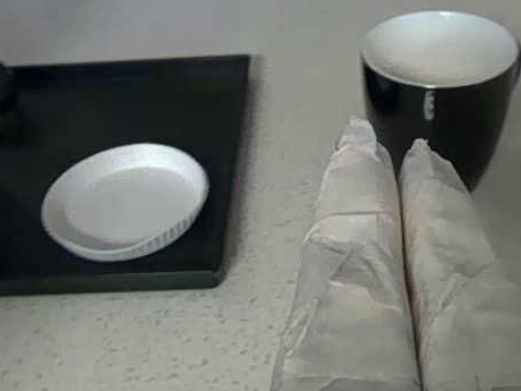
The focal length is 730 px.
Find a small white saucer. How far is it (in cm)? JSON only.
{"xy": [126, 200], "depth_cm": 44.2}
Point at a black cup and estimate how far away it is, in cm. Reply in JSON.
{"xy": [412, 112], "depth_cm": 39.8}
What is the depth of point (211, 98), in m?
0.531
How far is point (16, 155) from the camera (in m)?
0.486
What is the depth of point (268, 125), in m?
0.509
